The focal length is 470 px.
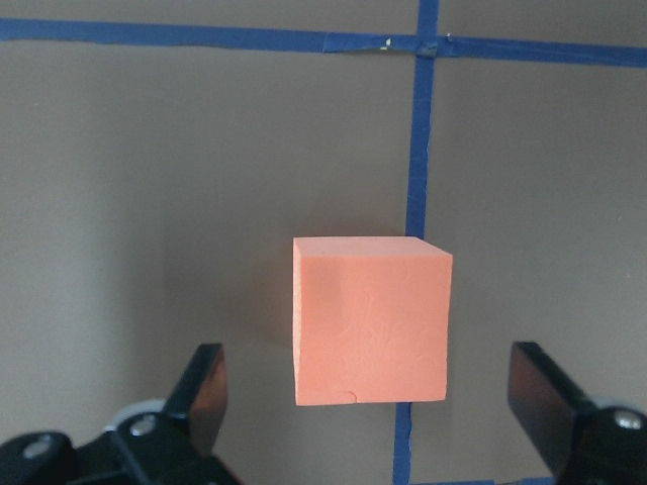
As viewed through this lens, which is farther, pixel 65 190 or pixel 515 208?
pixel 515 208

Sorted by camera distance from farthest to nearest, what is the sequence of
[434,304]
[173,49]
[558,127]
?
[558,127]
[173,49]
[434,304]

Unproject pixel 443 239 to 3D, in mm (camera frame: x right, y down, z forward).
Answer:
(57, 0, 242)

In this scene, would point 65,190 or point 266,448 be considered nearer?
point 65,190

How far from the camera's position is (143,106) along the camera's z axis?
8.64 inches

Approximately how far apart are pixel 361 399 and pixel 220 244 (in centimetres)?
10.1

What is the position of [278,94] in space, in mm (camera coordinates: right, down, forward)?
(-25, -69, 224)

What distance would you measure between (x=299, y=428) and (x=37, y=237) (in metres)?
0.16

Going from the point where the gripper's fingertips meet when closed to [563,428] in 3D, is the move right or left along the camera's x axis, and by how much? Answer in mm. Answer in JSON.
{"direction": "right", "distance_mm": 42}

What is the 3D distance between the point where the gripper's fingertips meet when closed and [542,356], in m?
0.06

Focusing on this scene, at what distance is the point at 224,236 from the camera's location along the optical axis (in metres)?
0.23

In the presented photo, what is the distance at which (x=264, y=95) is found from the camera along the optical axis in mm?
224

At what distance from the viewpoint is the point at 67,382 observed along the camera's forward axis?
9.24 inches

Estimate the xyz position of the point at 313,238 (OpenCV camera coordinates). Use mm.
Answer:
(-9, -1, 229)

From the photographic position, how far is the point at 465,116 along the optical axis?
0.23 m

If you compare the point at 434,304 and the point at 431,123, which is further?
the point at 431,123

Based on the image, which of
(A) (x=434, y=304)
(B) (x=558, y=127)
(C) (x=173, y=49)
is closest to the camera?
(A) (x=434, y=304)

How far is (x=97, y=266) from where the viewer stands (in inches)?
8.98

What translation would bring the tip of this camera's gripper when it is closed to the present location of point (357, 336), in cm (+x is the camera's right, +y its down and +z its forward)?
(-0.2, -0.1, 2.4)

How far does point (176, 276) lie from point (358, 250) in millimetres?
97

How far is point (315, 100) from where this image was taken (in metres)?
0.23

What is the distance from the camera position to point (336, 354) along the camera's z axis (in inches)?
7.21

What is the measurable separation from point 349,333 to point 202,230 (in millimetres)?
94

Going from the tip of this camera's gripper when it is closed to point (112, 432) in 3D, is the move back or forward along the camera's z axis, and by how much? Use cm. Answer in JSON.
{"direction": "back", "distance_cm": 6.0}

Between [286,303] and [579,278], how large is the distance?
6.14 inches

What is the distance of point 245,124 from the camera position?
0.23m
